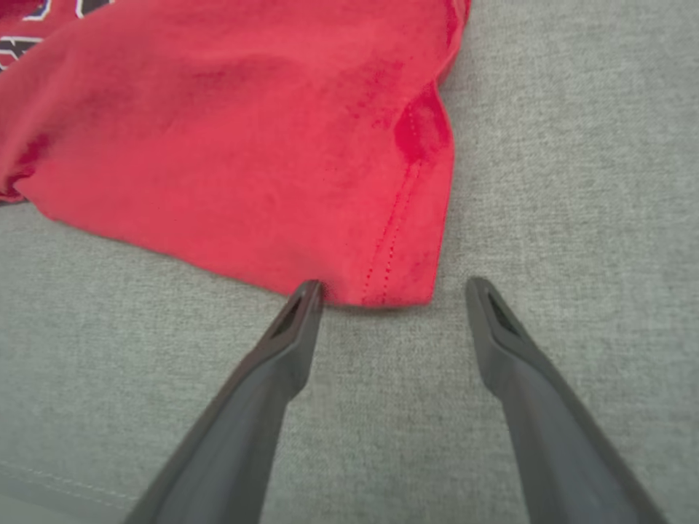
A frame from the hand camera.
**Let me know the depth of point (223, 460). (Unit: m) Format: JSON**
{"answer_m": 0.062}

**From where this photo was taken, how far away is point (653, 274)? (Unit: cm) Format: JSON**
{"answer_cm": 8.5}

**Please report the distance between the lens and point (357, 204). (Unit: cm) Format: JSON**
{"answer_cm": 11.2}

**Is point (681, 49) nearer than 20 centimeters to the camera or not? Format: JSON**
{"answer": true}

